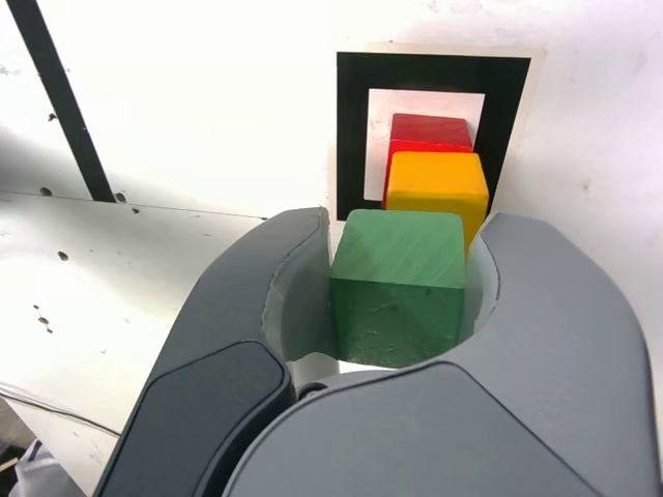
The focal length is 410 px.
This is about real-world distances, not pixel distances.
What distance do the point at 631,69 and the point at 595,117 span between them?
0.081 feet

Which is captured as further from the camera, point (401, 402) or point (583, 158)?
point (583, 158)

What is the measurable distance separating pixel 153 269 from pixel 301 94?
20.4cm

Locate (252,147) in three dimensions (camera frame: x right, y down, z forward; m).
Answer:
(-0.048, -0.064, 0.256)

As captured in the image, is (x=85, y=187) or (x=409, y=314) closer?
(x=409, y=314)

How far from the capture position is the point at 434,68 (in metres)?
0.209

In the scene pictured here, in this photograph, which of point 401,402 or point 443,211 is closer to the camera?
point 401,402

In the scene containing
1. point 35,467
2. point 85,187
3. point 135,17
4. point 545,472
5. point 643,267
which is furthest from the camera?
point 35,467

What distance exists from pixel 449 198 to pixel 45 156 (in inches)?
11.36

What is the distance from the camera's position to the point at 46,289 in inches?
15.27

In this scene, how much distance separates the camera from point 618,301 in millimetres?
73

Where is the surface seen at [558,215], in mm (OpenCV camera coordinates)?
(141, -20, 245)

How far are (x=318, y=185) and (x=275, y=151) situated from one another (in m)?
0.035

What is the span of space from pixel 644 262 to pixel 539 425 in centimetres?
26.4

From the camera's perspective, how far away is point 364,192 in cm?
26.0

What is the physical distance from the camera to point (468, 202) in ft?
0.533

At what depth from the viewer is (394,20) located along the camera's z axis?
0.199m

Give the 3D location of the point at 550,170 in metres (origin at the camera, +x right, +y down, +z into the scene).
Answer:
(0.127, -0.045, 0.230)

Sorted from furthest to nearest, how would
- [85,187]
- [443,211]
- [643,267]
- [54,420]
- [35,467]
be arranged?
[35,467] > [54,420] > [85,187] > [643,267] > [443,211]

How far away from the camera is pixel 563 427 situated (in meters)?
0.053

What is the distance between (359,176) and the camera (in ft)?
0.834

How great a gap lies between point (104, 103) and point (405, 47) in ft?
0.623

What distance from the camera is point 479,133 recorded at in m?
0.225
